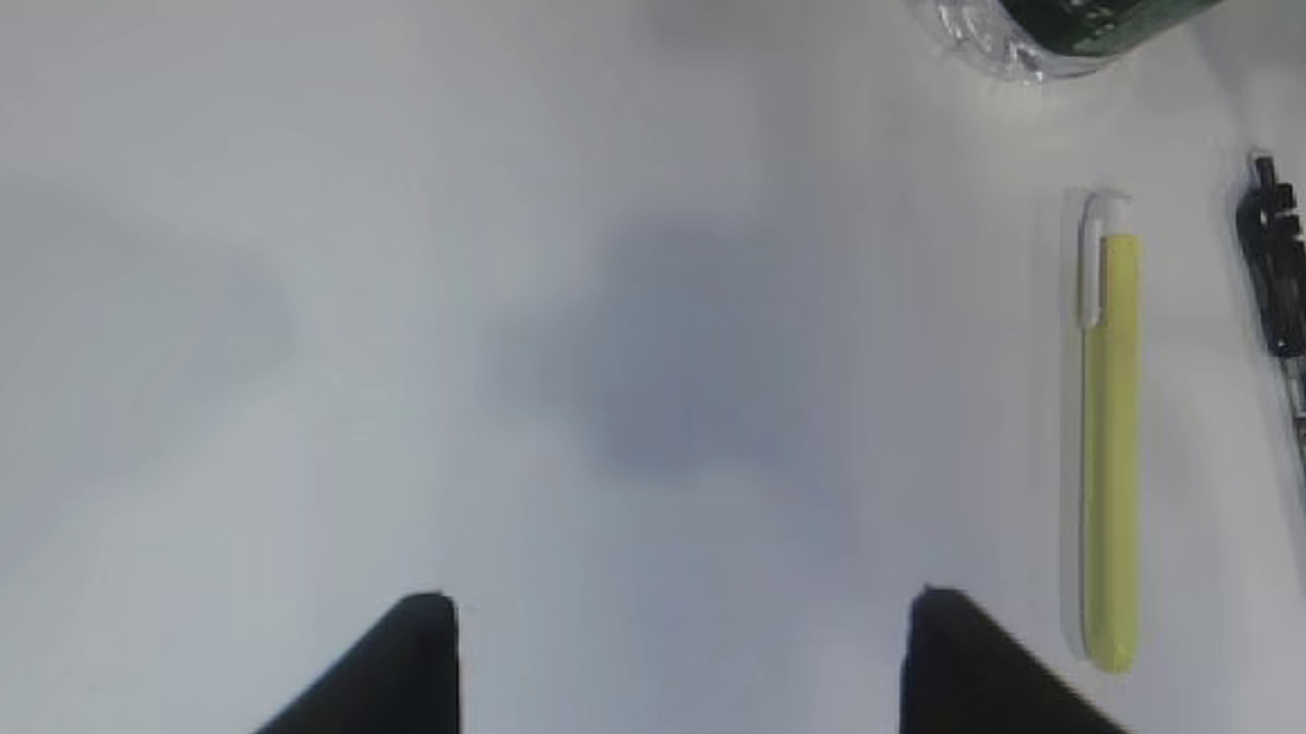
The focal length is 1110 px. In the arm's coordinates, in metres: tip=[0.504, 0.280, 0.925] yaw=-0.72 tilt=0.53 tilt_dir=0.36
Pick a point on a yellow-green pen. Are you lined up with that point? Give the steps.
Yellow-green pen: at (1110, 251)
Going straight down, the gripper lands at: (506, 568)
Gap right in the picture ≈ 0.162 m
Gap up in the picture ≈ 0.085 m
Picture right, in the arm's axes = (cos(yaw), sin(yaw)) = (cos(-0.72), sin(-0.72)) = (0.752, -0.659)
Picture up, in the arm's axes = (-sin(yaw), cos(yaw)) = (0.659, 0.752)
Move = gap right · picture right + gap up · picture up = 0.162 · (0.752, -0.659) + 0.085 · (0.659, 0.752) = (0.178, -0.043) m
New position = tip + move = (0.504, 0.280) + (0.178, -0.043) = (0.682, 0.237) m
Distance to move = √(0.178² + (-0.043)²) = 0.183 m
Lined up (within 0.02 m)? 0.183 ≥ 0.02, so no
